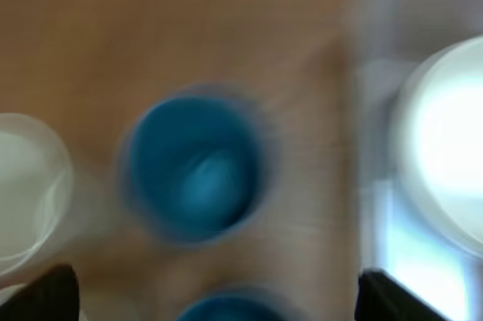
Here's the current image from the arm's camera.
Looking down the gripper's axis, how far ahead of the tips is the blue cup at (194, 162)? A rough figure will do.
Roughly 21 cm
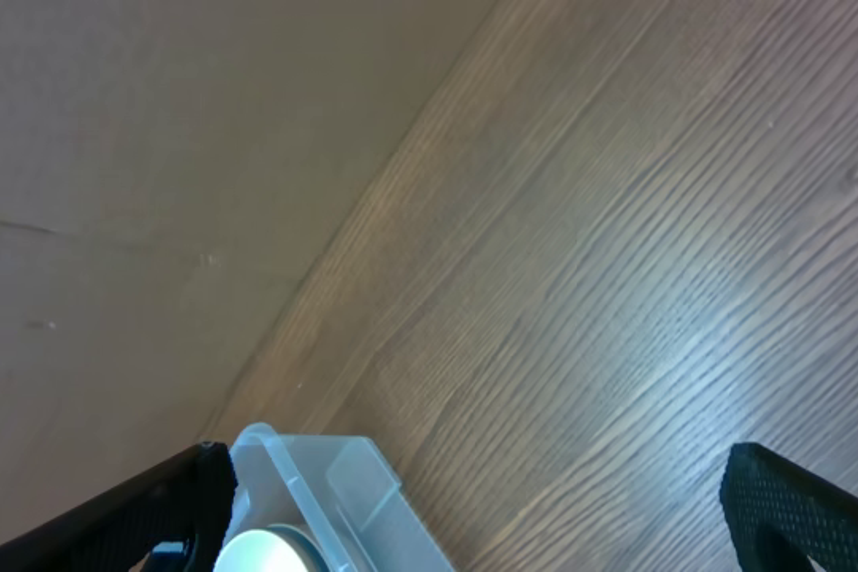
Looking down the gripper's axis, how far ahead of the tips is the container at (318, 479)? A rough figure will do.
Roughly 26 cm
